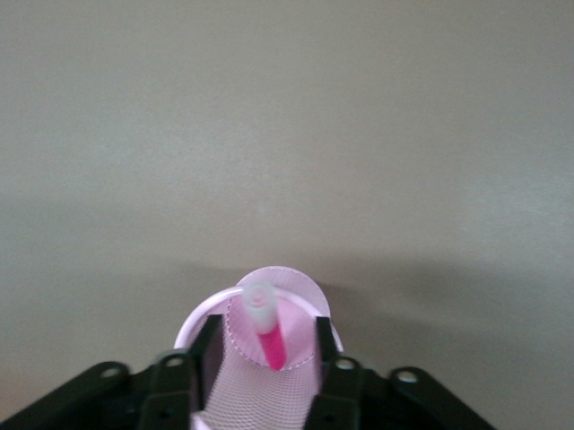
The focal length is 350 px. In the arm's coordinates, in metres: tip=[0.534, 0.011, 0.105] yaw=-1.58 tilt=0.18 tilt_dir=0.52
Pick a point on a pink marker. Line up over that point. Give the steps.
Pink marker: at (271, 340)
Where the gripper would land: (276, 332)
Error right in the picture ≈ -0.006 m
Error up in the picture ≈ -0.008 m
Picture right, in the arm's axes = (cos(yaw), sin(yaw)) = (cos(-1.58), sin(-1.58)) = (-0.009, -1.000)
Picture up, in the arm's axes = (-sin(yaw), cos(yaw)) = (1.000, -0.009)
Move = error right × picture right + error up × picture up = -0.006 × (-0.009, -1.000) + (-0.008) × (1.000, -0.009) = (-0.008, 0.006) m
Target = tip + move = (0.534, 0.011) + (-0.008, 0.006) = (0.526, 0.017) m
Distance to move = √((-0.008)² + 0.006²) = 0.010 m
Lined up before moving (within 0.02 m)? 0.010 < 0.02, so yes
